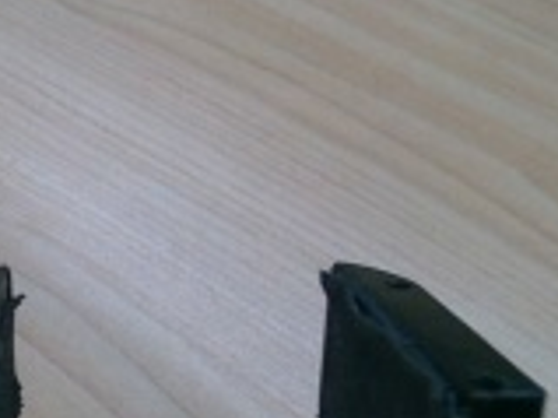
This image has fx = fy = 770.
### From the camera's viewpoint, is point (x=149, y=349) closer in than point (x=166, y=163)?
yes

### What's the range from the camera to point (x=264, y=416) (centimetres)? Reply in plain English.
Looking through the camera, point (x=264, y=416) is about 18.0 cm away.

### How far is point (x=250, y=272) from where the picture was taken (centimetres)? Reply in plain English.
As far as I can tell, point (x=250, y=272) is 20.2 cm from the camera.

